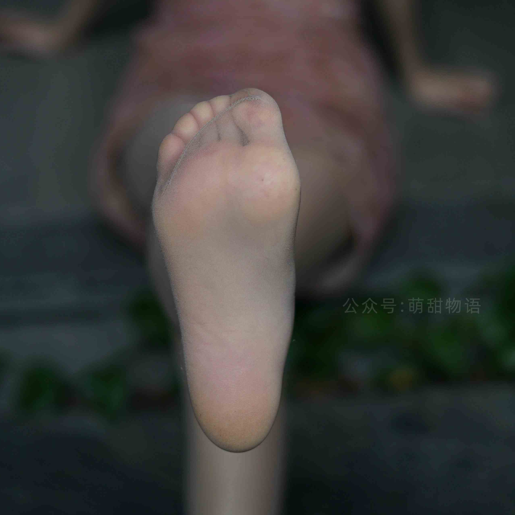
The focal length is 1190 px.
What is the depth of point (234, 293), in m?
0.720
